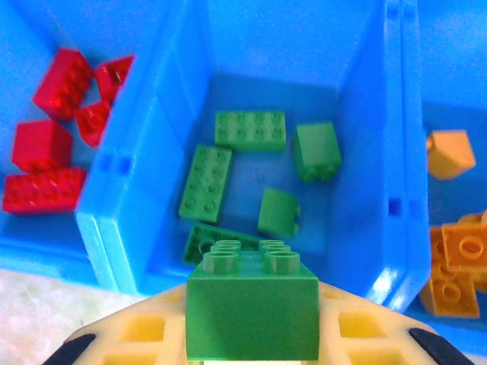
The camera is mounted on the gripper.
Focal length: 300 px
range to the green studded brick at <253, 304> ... 7cm
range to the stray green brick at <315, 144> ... 25cm
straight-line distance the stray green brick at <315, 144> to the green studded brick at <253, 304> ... 20cm
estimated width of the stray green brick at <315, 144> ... 4cm
